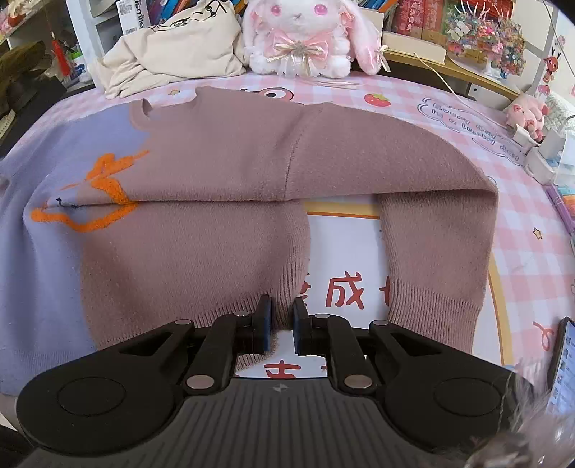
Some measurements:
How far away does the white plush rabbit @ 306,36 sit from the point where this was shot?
Approx. 291 millimetres.
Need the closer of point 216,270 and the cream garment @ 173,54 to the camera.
Point 216,270.
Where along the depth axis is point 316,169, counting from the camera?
Approx. 162 millimetres.
